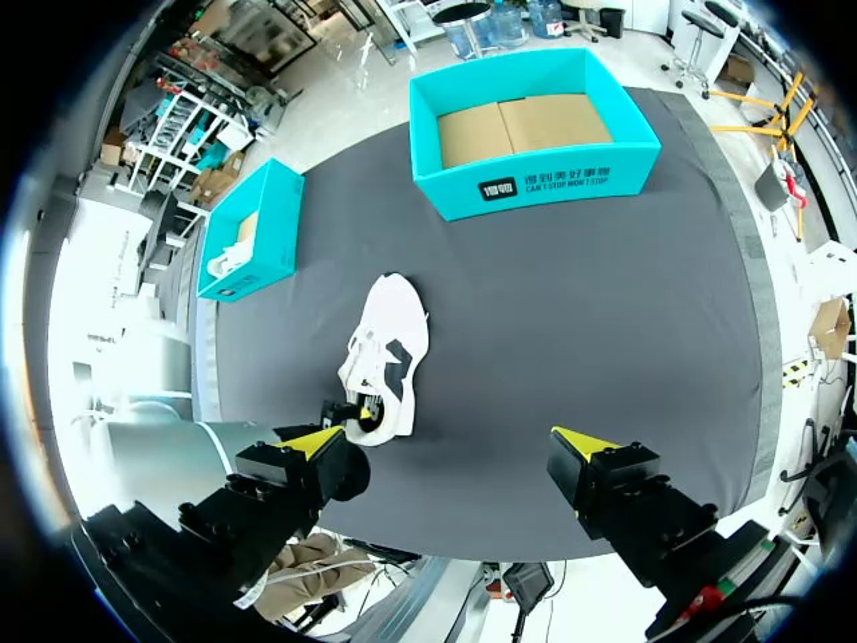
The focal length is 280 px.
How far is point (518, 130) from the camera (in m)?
0.453
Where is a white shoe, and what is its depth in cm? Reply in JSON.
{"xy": [388, 347], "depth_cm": 43.6}
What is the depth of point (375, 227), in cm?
53.9
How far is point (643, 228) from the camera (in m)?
0.376
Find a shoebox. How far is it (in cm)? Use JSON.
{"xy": [522, 127], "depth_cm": 45.0}
